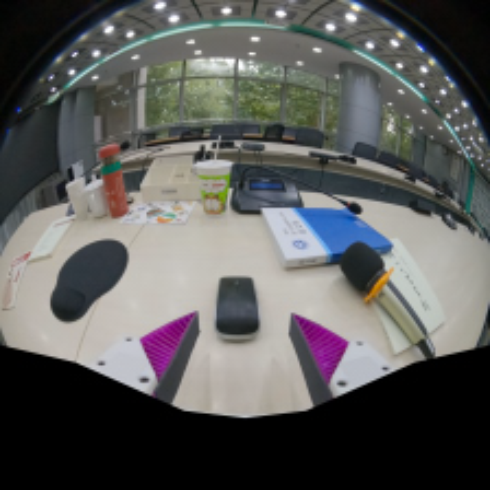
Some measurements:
As the camera sees it, on which side, left or right, is the blue book free to be touched without a sideways swipe also catching the cup?
Answer:
right
If someone who confuses left with right were asked to point at the object on the left here, which would they point at, the cup or the blue book?
Answer:
the blue book
